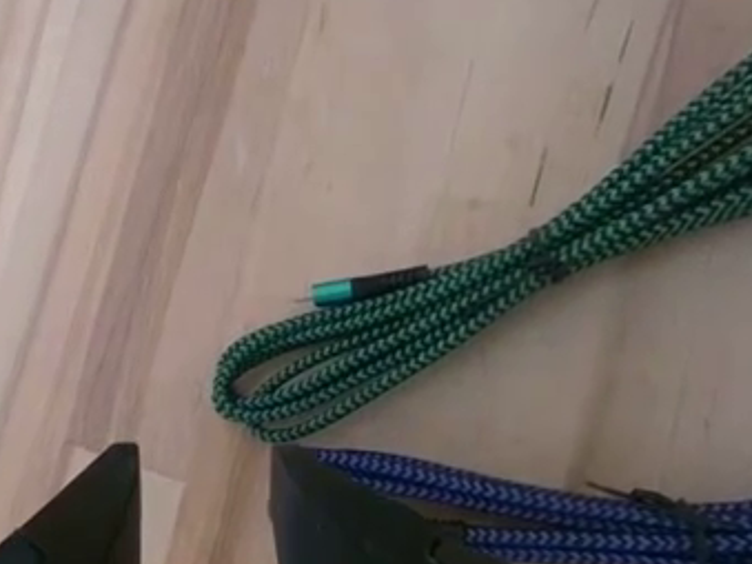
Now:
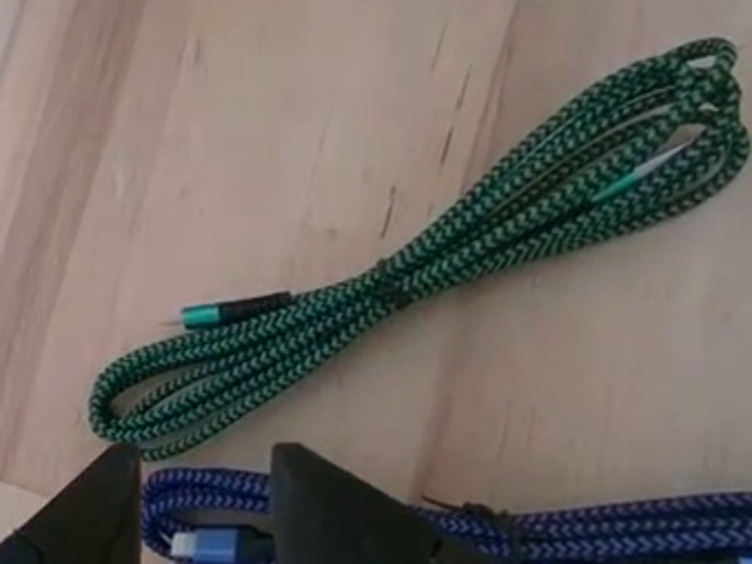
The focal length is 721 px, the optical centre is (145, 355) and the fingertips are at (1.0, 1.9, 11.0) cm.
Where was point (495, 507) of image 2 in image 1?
[670, 494]
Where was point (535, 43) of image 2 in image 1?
out of view
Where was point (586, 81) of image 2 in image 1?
out of view
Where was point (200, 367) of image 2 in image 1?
[331, 345]
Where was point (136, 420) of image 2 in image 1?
[264, 400]
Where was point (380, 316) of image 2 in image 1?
[533, 289]
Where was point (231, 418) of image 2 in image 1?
[366, 398]
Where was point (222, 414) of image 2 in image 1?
[356, 393]
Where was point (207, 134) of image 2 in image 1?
[334, 103]
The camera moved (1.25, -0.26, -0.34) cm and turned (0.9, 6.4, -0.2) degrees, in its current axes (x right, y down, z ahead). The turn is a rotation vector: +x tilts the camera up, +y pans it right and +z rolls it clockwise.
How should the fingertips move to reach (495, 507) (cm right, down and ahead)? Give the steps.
In image 1: (670, 494)
Lens distortion: small
With the camera's turn undone = (670, 494) rotated by (-0.9, -6.4, 0.2) degrees = (556, 497)
Shift in x = 556 − 495 = 61 px
Pixels from centre = 556 − 145 = 411 px
Depth = (focal length × move right − pixels from centre × move ahead) / shift = (721 × 1.25 − 411 × (-0.34)) / 61 = (901.25 − (-139.74)) / 61 = 1040.99 / 61 = 17.1 cm
Right of the camera = (x − centre x) × depth / focal length = (495 − 145) × 17.1 / 721 = 8.3 cm
Down from the camera = (y − centre y) × depth / focal length = (507 − 355) × 17.1 / 721 = 3.6 cm
Offset = (right, down, depth) − fingertips = (8.3, 3.6, 17.1) − (1.0, 1.9, 11.0) = (7.3, 1.7, 6.1) cm
Between the fingers? no
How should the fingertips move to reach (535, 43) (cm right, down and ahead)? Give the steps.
In image 1: out of view, so can't triangulate
Depth by eye ≈ 18.3 cm
Right of the camera = (x − centre x) × depth / focal length = (535 − 145) × 18.3 / 721 = 9.9 cm
Down from the camera = (y − centre y) × depth / focal length = (43 − 355) × 18.3 / 721 = -7.9 cm
Offset = (right, down, depth) − fingertips = (9.9, -7.9, 18.3) − (1.0, 1.9, 11.0) = (8.9, -9.8, 7.3) cm
Between the fingers? no
